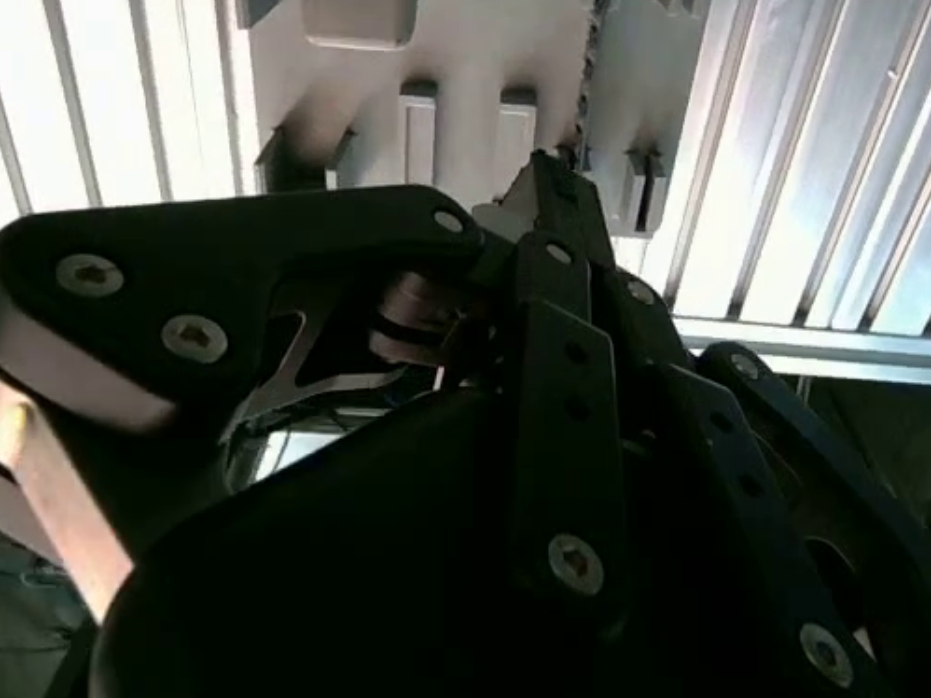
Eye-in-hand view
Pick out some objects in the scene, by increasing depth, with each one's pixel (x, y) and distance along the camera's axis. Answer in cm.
1. gray plastic block: [416, 103], 34.3 cm
2. gray plastic block: [517, 116], 34.7 cm
3. gray plastic block: [633, 185], 35.4 cm
4. gray plastic block: [280, 168], 35.9 cm

